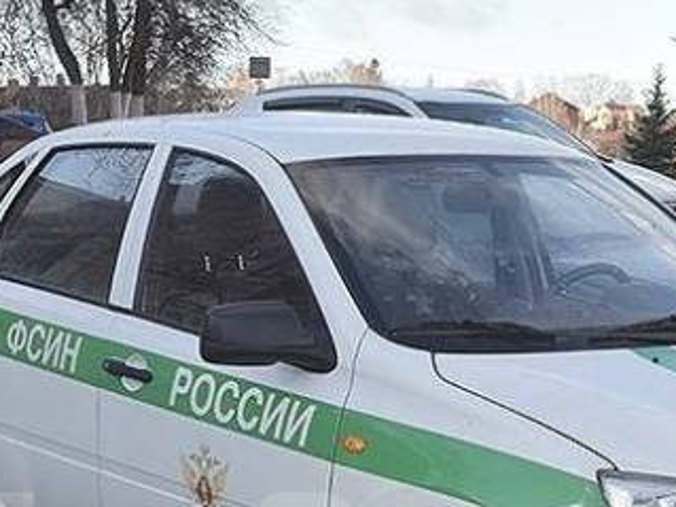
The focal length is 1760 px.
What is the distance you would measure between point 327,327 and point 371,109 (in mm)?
9331

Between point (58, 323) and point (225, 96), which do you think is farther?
point (225, 96)

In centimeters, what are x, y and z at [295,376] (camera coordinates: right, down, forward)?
(-11, 32, 457)

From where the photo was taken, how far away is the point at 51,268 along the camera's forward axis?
5748mm

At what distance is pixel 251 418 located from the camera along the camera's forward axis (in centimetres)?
466

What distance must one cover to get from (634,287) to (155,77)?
44925 mm

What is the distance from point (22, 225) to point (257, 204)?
130 centimetres

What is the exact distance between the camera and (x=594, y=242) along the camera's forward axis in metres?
5.21

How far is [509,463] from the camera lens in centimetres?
400

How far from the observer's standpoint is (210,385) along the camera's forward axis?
15.8 ft

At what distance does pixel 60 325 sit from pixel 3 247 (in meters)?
0.71

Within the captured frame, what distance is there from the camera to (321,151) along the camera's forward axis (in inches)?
202

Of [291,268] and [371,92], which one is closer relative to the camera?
[291,268]

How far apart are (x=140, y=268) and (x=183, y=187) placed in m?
0.27

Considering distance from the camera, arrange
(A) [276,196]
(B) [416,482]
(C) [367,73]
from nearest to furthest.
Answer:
(B) [416,482]
(A) [276,196]
(C) [367,73]

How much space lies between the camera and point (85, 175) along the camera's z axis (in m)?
5.83

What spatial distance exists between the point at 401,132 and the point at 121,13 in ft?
138

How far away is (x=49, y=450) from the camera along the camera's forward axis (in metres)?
5.47

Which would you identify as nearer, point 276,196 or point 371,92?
point 276,196

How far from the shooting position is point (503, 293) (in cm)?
482

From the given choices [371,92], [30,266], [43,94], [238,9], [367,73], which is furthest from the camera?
[367,73]

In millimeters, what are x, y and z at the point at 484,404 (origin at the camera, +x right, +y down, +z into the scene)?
(345, 356, 4138)

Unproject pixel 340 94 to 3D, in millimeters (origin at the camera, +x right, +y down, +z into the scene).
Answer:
(20, -1265, 14115)
